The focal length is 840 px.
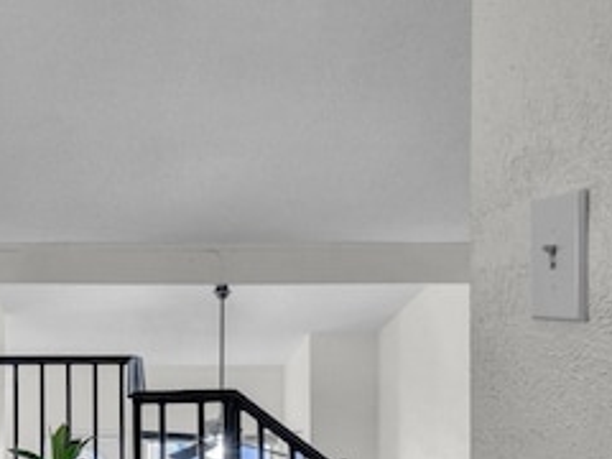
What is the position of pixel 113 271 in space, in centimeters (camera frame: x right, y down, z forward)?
(-128, 28, 545)

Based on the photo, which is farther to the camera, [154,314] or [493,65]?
[154,314]

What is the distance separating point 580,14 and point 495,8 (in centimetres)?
21

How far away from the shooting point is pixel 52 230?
5.18 metres

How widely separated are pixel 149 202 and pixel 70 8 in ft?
5.45

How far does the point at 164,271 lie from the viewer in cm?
554

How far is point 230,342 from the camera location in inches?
329

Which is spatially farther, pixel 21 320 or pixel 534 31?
pixel 21 320

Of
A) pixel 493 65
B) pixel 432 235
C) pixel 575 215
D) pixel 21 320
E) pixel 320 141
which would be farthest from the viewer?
pixel 21 320

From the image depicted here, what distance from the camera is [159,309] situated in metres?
6.95

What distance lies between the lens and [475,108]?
1.15m

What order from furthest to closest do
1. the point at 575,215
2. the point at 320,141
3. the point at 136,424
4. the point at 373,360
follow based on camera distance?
the point at 373,360
the point at 320,141
the point at 136,424
the point at 575,215

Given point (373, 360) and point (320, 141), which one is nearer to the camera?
point (320, 141)

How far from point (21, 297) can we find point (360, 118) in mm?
3177

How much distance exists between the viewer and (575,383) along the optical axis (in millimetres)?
875

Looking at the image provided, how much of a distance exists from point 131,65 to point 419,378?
4591 mm

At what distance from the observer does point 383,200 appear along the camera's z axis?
5.24 meters

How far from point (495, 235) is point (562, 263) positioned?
185 millimetres

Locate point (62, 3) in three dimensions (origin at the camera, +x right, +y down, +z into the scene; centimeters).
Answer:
(-103, -96, 350)

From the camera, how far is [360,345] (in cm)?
868

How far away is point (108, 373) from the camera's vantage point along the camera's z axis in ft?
29.7

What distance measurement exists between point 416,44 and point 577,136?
3.21 meters

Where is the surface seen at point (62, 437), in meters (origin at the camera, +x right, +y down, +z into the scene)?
(-0.91, 0.79, 3.04)
